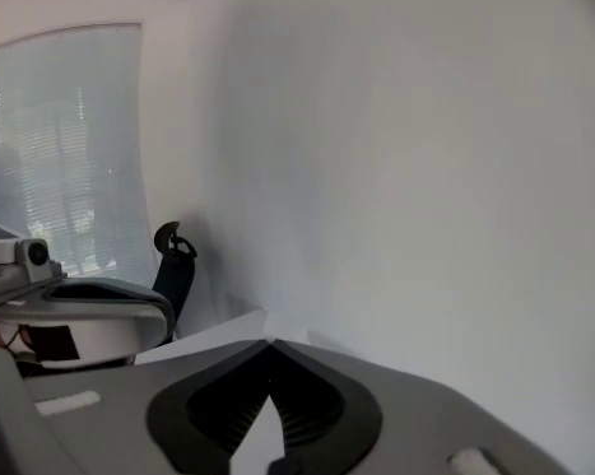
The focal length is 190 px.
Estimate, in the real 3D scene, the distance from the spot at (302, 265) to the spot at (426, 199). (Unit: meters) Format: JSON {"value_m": 0.275}
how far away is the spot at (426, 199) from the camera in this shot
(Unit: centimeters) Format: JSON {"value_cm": 21.8}
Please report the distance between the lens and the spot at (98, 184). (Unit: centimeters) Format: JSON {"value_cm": 65.0}
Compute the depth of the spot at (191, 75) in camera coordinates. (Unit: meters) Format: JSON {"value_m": 0.698}
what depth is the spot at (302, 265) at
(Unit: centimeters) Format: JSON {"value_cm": 42.3}
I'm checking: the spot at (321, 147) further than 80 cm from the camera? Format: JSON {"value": false}
